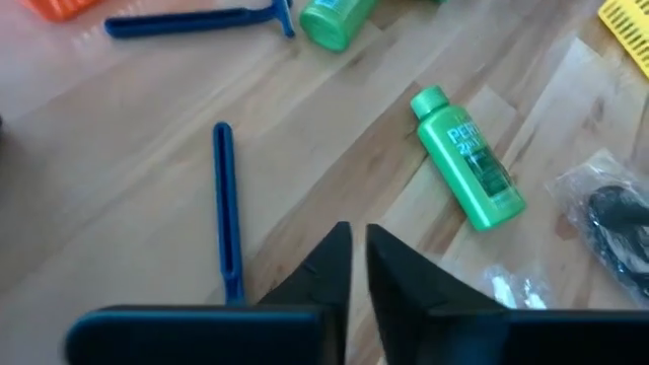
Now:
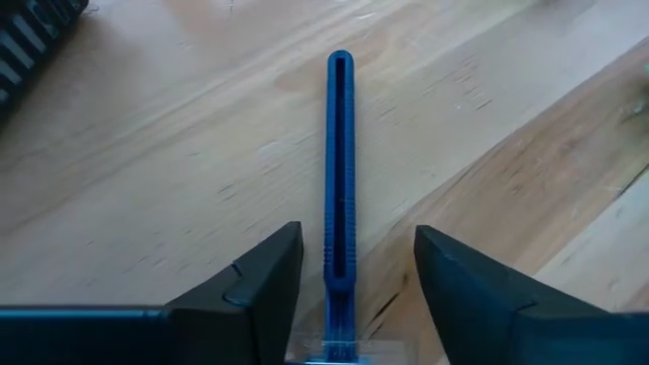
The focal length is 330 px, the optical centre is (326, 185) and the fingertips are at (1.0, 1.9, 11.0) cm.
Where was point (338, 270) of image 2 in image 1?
[228, 267]
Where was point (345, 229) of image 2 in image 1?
[231, 241]
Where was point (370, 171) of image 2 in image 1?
[248, 204]
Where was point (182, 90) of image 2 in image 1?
[99, 174]
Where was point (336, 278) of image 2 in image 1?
[227, 271]
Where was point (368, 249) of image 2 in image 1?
[253, 254]
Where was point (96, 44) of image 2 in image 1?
[15, 150]
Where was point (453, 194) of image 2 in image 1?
[306, 205]
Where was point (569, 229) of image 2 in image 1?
[376, 214]
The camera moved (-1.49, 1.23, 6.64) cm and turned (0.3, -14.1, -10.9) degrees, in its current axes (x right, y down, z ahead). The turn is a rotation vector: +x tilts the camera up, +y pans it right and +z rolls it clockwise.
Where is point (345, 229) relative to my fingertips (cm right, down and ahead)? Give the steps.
In image 1: (231, 241)
Lens distortion: small
Without the rotation = (231, 241) rotated by (-0.3, 14.1, 10.9) degrees = (306, 230)
Disparity in x = 306 − 345 = -39 px
Pixels from centre = 306 − 326 = -20 px
Depth = (focal length × move right − pixels from centre × move ahead) ÷ disparity = (330 × (-1.49) − (-20) × 6.64) ÷ (-39) = (-491.7 − (-132.8)) ÷ (-39) = -358.9 ÷ (-39) = 9.2 cm
Right of the camera = (x − centre x) × depth ÷ focal length = (345 − 326) × 9.2 ÷ 330 = 0.5 cm
Down from the camera = (y − centre y) × depth ÷ focal length = (229 − 185) × 9.2 ÷ 330 = 1.2 cm
From the fingertips = (right, down, depth) − fingertips = (0.5, 1.2, 9.2) − (1.0, 1.9, 11.0) = (-0.5, -0.7, -1.8) cm
Between the fingers? maybe
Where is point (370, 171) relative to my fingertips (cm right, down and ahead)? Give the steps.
In image 1: (248, 204)
Lens distortion: small
Without the rotation = (248, 204) rotated by (-0.3, 14.1, 10.9) degrees = (328, 198)
Disparity in x = 328 − 370 = -42 px
Pixels from centre = 328 − 326 = 2 px
Depth = (focal length × move right − pixels from centre × move ahead) ÷ disparity = (330 × (-1.49) − 2 × 6.64) ÷ (-42) = (-491.7 − 13.28) ÷ (-42) = -504.98 ÷ (-42) = 12.0 cm
Right of the camera = (x − centre x) × depth ÷ focal length = (370 − 326) × 12.0 ÷ 330 = 1.6 cm
Down from the camera = (y − centre y) × depth ÷ focal length = (171 − 185) × 12.0 ÷ 330 = -0.5 cm
From the fingertips = (right, down, depth) − fingertips = (1.6, -0.5, 12.0) − (1.0, 1.9, 11.0) = (0.6, -2.4, 1.0) cm
Between the fingers? no
